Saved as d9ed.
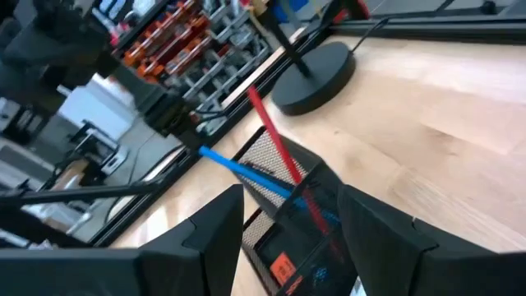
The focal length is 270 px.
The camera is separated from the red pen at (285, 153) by 0.221 m.
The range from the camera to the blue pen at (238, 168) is 0.240 m.
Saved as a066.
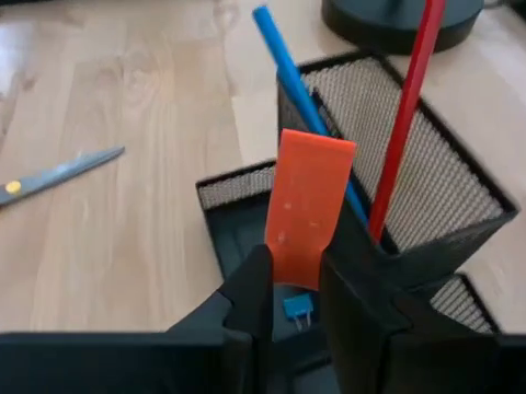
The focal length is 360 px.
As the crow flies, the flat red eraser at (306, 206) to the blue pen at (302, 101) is 0.076 m.
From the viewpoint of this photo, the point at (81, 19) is 0.381 m away.
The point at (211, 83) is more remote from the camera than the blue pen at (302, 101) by 0.160 m.
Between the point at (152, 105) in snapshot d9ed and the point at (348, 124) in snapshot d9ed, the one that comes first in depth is the point at (348, 124) in snapshot d9ed.
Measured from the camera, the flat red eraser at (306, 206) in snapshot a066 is 0.096 m away.
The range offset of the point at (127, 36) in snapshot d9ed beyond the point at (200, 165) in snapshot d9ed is 1.287 m.
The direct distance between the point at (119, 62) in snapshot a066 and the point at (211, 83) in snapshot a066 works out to 0.098 m.
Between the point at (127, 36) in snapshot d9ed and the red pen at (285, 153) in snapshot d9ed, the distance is 2.061 m.
